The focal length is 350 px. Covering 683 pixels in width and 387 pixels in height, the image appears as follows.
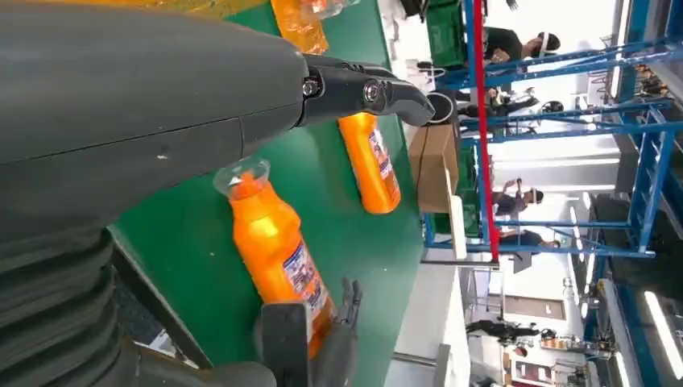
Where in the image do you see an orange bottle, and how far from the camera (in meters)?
(278,254), 0.387 meters

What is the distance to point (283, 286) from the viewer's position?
15.75 inches

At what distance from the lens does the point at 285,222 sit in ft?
1.282

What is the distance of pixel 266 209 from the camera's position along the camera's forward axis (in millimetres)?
380

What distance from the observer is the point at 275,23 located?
18.49 inches

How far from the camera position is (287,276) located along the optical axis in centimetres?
40.1

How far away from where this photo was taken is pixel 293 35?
49.1cm

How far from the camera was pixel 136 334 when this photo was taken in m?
0.973

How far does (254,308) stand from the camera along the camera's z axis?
0.436 meters
